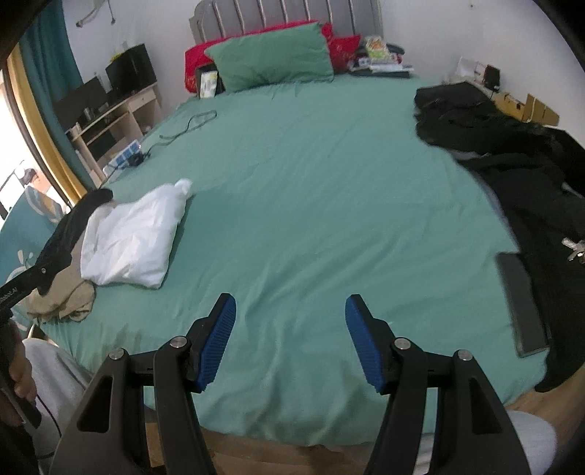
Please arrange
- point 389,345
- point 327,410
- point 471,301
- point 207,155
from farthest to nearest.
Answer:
1. point 207,155
2. point 471,301
3. point 327,410
4. point 389,345

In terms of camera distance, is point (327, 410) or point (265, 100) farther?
point (265, 100)

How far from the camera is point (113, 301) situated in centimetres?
29.8

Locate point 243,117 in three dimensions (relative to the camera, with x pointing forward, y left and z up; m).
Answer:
(0.687, 0.169, 0.431)

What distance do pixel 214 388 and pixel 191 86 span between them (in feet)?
5.191

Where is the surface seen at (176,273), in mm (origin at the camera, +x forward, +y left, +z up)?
(316, 180, -49)

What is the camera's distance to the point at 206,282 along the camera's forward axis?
0.296 meters

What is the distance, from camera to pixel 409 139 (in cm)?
44.3

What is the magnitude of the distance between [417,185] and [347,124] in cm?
28.3

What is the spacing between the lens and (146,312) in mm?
278

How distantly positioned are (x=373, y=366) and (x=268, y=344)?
18.3 centimetres

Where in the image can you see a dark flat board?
(521, 307)

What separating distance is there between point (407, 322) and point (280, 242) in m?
0.198

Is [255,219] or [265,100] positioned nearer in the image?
[255,219]

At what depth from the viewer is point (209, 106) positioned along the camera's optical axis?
3.037ft

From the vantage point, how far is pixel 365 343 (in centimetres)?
8.3

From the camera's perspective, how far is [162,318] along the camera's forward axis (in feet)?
0.882

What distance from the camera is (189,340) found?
7.6 cm
